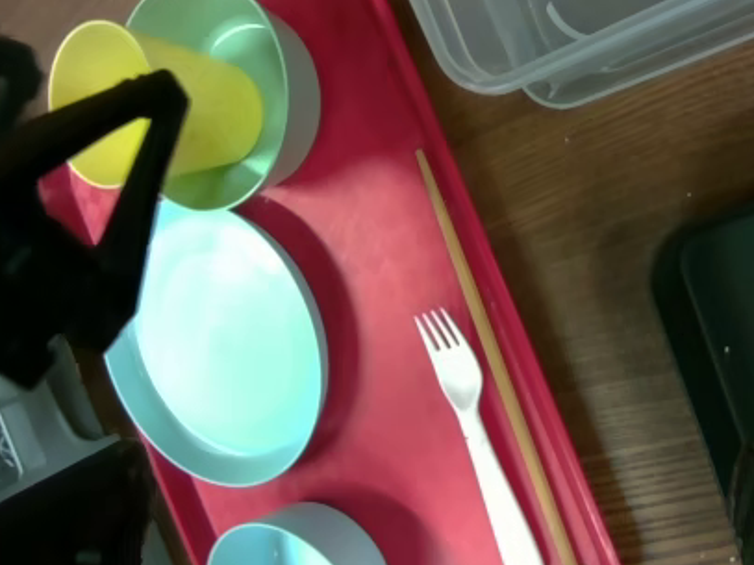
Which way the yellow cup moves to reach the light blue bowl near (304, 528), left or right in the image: right.
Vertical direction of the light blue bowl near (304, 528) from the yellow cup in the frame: down
